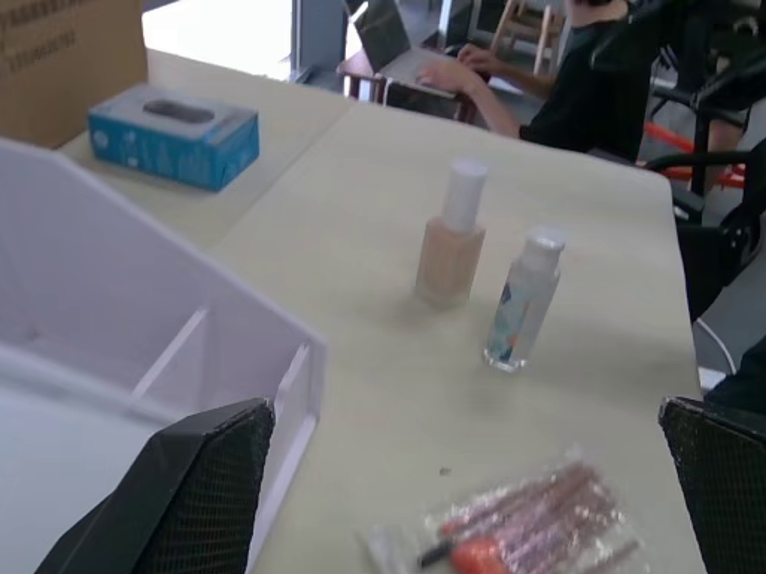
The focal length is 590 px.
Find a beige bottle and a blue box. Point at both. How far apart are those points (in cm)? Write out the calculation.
Beige bottle: pixel (453, 237), depth ≈ 41.5 cm
Blue box: pixel (198, 142), depth ≈ 49.0 cm
Offset in the image plane ≈ 22.8 cm
Depth offset = 49.0 - 41.5 = 7.5 cm
Distance = √(offset in the image plane² + depth offset²) = √(22.8² + 7.5²) = 24.0 cm
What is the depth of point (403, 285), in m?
0.462
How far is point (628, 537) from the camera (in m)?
0.313
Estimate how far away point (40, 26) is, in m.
0.469
